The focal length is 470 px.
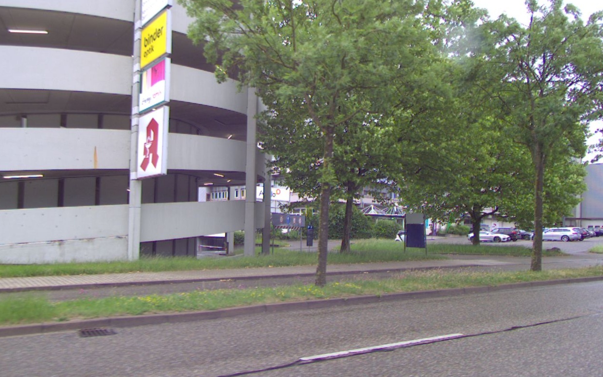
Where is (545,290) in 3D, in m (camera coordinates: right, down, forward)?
(5.98, 2.44, 12.38)

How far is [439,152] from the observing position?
22.1 metres

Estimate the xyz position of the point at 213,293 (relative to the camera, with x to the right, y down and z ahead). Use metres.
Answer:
(-1.76, 2.03, 9.27)

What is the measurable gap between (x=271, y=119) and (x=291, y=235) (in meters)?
34.0

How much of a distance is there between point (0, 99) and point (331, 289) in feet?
51.9

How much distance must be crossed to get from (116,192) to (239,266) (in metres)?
8.68

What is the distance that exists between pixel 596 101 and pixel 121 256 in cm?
1727

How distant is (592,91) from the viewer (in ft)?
54.1

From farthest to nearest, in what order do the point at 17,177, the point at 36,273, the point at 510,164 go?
the point at 510,164 → the point at 17,177 → the point at 36,273

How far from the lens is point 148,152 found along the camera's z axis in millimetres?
17099

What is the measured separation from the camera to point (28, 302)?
7179 mm

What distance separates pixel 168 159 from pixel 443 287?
40.7 ft

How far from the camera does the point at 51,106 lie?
2019cm

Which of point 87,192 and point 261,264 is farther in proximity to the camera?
point 87,192

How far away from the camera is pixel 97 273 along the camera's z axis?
13783 mm

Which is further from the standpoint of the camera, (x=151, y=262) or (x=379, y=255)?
(x=379, y=255)

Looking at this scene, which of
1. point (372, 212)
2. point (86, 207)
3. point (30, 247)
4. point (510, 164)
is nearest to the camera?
point (30, 247)

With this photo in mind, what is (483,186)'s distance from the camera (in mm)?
33061

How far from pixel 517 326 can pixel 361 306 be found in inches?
115

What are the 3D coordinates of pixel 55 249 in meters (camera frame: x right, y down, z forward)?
(-9.12, 2.13, 16.53)

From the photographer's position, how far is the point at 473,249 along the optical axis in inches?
1234

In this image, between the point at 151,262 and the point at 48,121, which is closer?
the point at 151,262

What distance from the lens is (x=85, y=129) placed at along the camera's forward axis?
1744 centimetres
